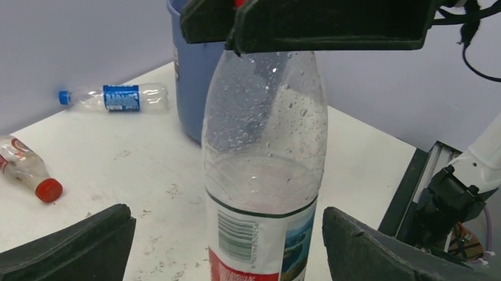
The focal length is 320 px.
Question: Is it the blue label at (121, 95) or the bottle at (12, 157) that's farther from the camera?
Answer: The blue label.

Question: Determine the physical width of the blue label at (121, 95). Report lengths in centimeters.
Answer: 7.6 cm.

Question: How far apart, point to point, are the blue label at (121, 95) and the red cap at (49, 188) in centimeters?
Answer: 27.0 cm.

